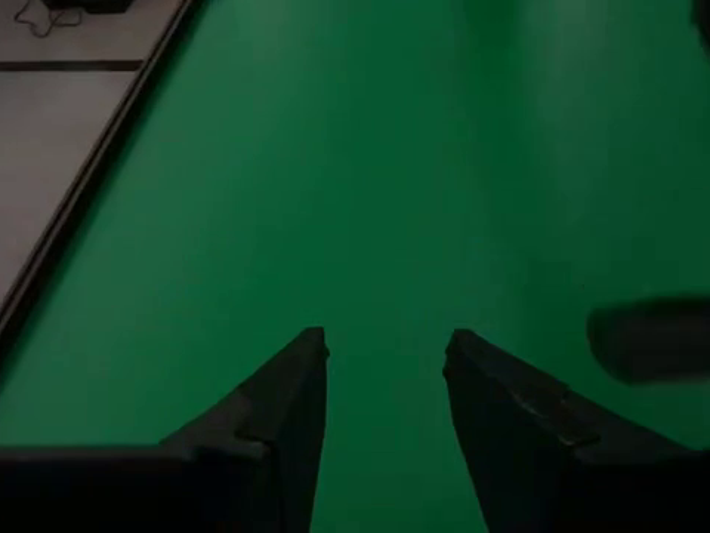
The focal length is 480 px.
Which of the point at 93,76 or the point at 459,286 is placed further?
the point at 93,76

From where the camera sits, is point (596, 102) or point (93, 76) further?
point (93, 76)

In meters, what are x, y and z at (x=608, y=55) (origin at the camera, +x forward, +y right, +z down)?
(0.476, 0.252, -0.209)

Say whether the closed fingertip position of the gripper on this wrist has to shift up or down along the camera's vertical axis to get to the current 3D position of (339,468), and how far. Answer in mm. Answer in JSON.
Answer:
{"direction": "down", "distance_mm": 125}

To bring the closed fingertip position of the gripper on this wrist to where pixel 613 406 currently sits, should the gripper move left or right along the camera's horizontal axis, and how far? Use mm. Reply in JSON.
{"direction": "right", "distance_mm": 167}

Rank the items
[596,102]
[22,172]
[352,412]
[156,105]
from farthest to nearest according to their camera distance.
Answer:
[22,172], [156,105], [596,102], [352,412]

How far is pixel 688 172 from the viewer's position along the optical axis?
399 mm

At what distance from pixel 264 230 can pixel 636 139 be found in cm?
34.6

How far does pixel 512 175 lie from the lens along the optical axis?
430 millimetres

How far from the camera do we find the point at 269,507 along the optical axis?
6.0 centimetres

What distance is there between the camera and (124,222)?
494mm

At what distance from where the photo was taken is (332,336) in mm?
391

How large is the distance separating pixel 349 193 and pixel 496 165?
13.7 centimetres

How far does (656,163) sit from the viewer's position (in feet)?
1.340

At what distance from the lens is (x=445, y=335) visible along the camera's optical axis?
0.373 meters

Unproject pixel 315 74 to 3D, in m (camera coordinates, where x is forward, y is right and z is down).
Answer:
(0.546, -0.045, -0.218)

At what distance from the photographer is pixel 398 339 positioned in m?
0.379

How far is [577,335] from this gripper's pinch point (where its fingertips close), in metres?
0.290

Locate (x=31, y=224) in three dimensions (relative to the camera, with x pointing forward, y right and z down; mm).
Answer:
(1694, -1159, -151)

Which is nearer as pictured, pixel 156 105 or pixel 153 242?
pixel 153 242

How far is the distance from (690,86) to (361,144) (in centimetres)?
30.7

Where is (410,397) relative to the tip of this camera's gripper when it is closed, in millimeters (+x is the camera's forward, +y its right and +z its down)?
(247, 32, 77)

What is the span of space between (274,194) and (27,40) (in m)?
2.579

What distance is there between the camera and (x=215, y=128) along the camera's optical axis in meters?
0.536

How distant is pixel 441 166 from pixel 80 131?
1917 mm

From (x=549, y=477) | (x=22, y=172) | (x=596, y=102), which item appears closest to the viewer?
(x=549, y=477)

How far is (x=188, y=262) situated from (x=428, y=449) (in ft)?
0.903
